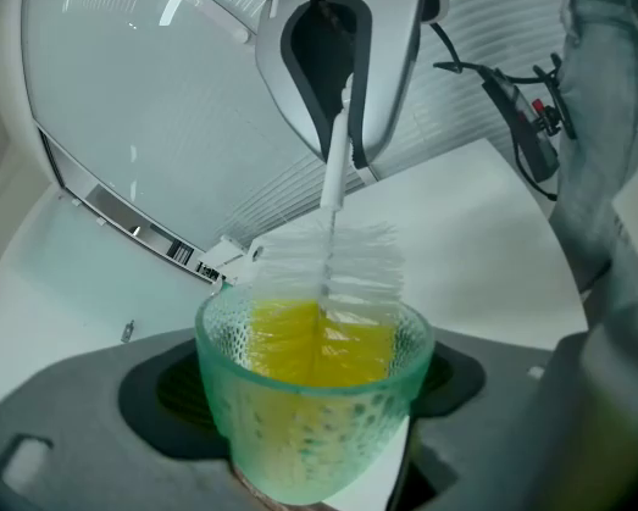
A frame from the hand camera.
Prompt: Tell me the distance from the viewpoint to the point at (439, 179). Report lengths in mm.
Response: roughly 299 mm

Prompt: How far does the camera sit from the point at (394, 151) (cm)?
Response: roughly 40 cm

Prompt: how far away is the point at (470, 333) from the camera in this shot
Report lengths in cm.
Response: roughly 19 cm

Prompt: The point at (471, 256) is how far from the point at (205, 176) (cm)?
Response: roughly 75 cm

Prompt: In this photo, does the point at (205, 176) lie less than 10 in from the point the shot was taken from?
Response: no

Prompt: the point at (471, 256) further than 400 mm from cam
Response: no

